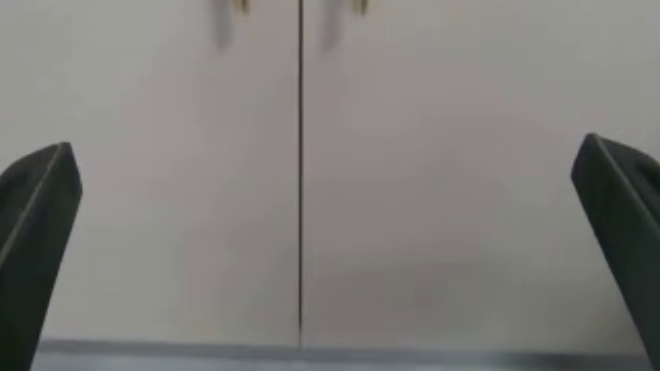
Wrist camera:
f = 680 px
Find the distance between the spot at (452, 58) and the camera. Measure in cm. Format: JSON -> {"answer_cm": 49.0}
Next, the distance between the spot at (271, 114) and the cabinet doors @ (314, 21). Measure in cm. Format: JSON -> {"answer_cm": 8.6}
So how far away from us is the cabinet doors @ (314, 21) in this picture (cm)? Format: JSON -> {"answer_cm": 46.4}
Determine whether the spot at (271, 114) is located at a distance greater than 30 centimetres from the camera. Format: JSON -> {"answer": true}
